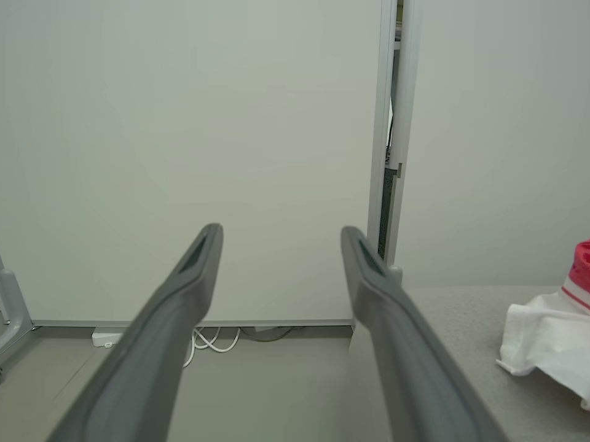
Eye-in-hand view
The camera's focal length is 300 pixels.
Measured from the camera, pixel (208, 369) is 776 millimeters away.
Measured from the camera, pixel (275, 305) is 824 millimeters away.
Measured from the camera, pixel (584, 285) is 285 millimeters away.
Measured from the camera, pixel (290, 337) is 892 millimeters away.
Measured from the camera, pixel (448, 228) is 754 millimeters away.
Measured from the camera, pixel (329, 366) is 791 millimeters away.
